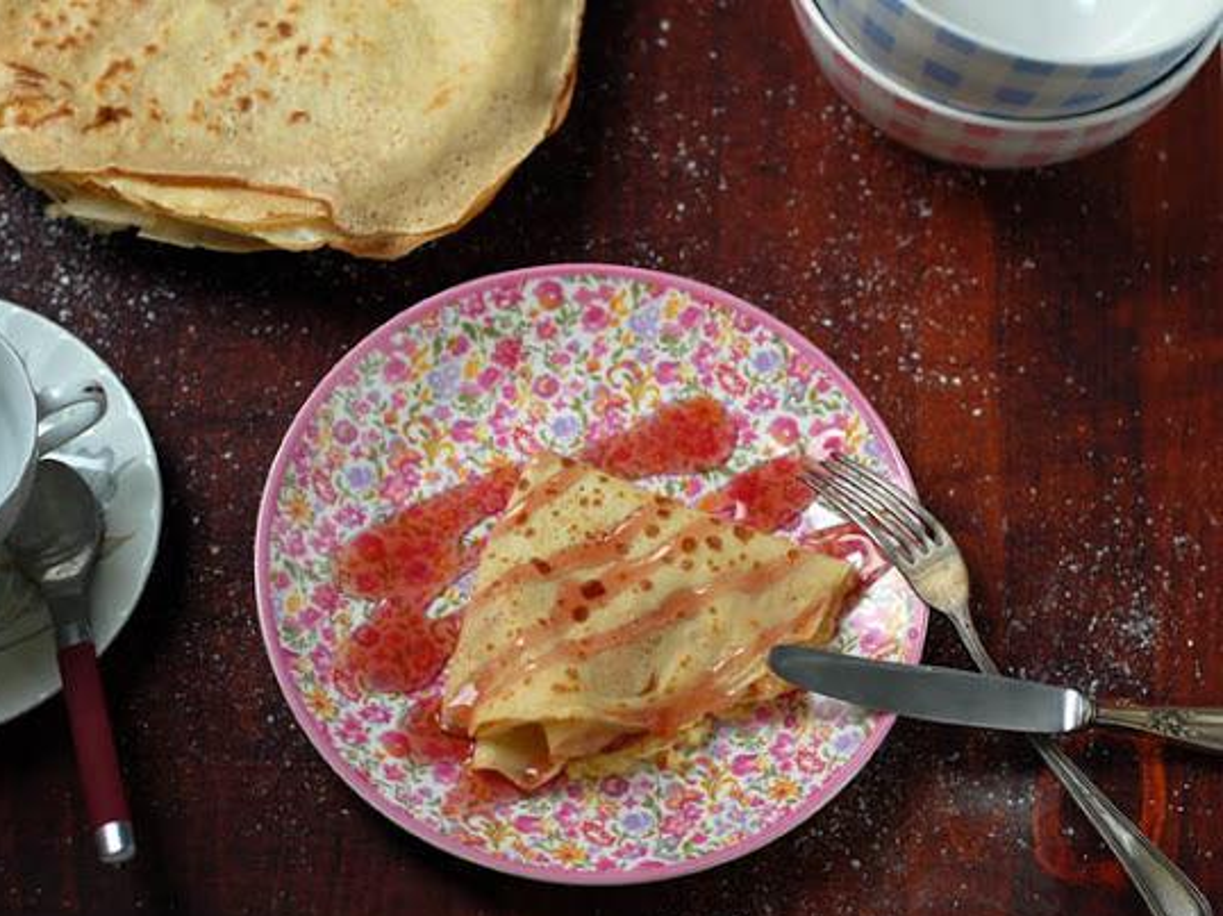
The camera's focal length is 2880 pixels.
the silver fork located at (x=953, y=601) camera range (cm) ... 89.1
physical length of the golden crepe located at (x=619, y=623) (cm) ... 12.8
width across the plate with pink rim located at (x=562, y=405) (cm) ... 20.6
width of the golden crepe located at (x=619, y=623) in scene (cm) ... 9.1
the spoon located at (x=62, y=587) measured length (cm) ... 12.3
